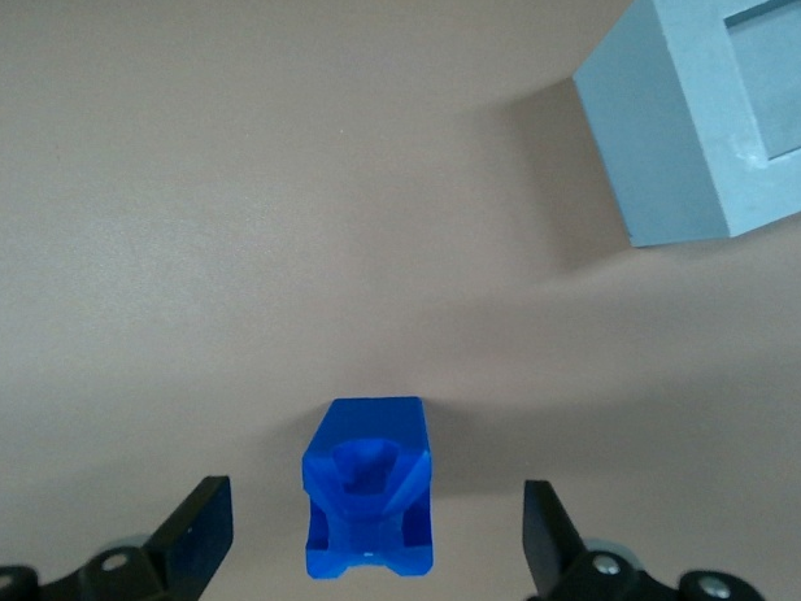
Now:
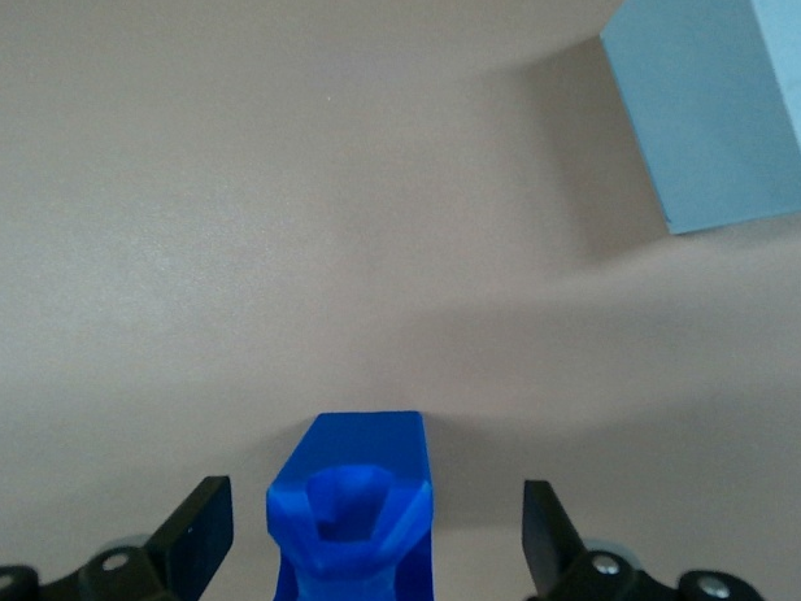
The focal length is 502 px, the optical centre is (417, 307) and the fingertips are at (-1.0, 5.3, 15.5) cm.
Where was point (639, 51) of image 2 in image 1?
[603, 95]
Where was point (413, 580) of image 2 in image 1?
[416, 525]
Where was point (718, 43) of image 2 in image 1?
[658, 100]
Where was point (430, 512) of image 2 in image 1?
[429, 473]
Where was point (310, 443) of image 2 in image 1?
[331, 422]
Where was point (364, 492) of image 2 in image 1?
[376, 459]
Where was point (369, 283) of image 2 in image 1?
[376, 288]
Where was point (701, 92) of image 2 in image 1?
[649, 136]
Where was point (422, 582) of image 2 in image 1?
[424, 527]
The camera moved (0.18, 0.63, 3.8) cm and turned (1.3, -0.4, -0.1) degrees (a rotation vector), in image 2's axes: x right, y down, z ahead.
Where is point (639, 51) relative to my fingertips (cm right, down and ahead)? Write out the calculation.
In image 1: (603, 95)
Lens distortion: small
Corrected for the turn = (603, 95) rotated by (-1.3, 0.4, 0.1) degrees = (606, 108)
Parallax in y = 108 - 51 = 57 px
Pixels from centre = 108 - 307 = -199 px
Depth = (focal length × move down - pixels from centre × move ahead) / parallax = (502 × 0.63 - (-199) × 3.8) / 57 = (316.26 - (-756.2)) / 57 = 1072.46 / 57 = 18.8 cm
Right of the camera = (x - centre x) × depth / focal length = (639 - 417) × 18.8 / 502 = 8.3 cm
Down from the camera = (y - centre y) × depth / focal length = (51 - 307) × 18.8 / 502 = -9.6 cm
From the fingertips = (right, down, depth) - fingertips = (8.3, -9.6, 18.8) - (-1.0, 5.3, 15.5) = (9.3, -14.9, 3.3) cm
Would closing now pinch that exact spot? no
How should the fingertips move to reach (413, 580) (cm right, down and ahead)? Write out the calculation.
In image 1: (416, 525)
Lens distortion: small
Corrected for the turn = (416, 525) rotated by (-1.3, 0.4, 0.1) degrees = (419, 539)
Parallax in y = 539 - 580 = -41 px
Pixels from centre = 539 - 307 = 232 px
Depth = (focal length × move down - pixels from centre × move ahead) / parallax = (502 × 0.63 - 232 × 3.8) / (-41) = (316.26 - 881.6) / (-41) = -565.34 / (-41) = 13.8 cm
Right of the camera = (x - centre x) × depth / focal length = (413 - 417) × 13.8 / 502 = -0.1 cm
Down from the camera = (y - centre y) × depth / focal length = (580 - 307) × 13.8 / 502 = 7.5 cm
From the fingertips = (right, down, depth) - fingertips = (-0.1, 7.5, 13.8) - (-1.0, 5.3, 15.5) = (0.9, 2.2, -1.7) cm
Would closing now pinch that exact spot? no
